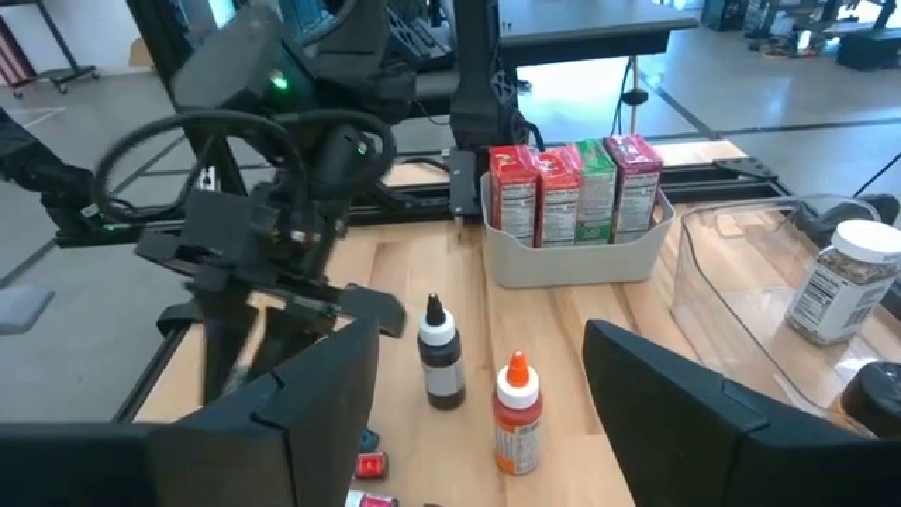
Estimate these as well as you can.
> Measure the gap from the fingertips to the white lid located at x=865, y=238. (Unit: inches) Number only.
15.9
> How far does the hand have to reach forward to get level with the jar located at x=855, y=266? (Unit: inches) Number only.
9.3
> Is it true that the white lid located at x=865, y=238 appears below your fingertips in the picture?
no
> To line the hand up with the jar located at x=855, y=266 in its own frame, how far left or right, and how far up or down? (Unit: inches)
right: 12.2, down: 3.0
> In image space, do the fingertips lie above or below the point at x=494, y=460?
above
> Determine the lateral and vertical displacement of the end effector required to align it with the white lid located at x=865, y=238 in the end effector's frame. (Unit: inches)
right: 12.5, down: 2.2
